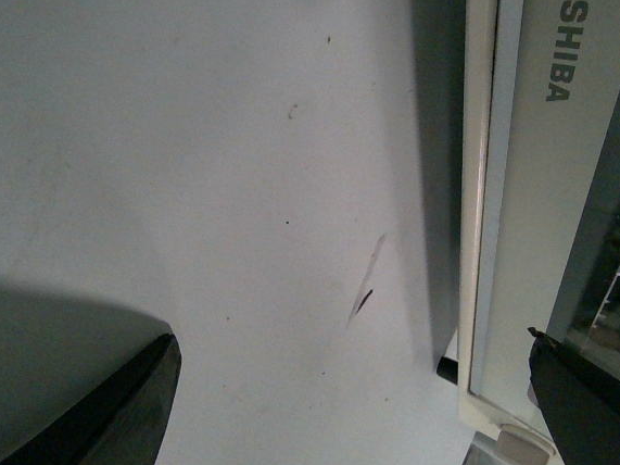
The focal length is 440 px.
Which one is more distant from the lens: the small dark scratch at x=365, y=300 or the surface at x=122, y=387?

the small dark scratch at x=365, y=300

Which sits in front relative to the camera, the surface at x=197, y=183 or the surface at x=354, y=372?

the surface at x=197, y=183

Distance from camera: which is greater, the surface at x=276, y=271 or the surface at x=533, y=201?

the surface at x=533, y=201

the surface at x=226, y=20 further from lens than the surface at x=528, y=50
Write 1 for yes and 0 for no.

0

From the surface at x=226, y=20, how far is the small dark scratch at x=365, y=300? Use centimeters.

12.8 centimetres

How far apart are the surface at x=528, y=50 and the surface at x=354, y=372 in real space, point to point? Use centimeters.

14.3 centimetres

